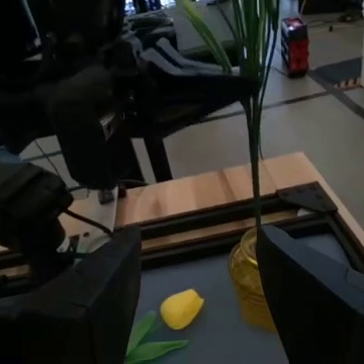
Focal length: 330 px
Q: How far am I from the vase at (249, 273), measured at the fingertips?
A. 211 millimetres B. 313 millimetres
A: A
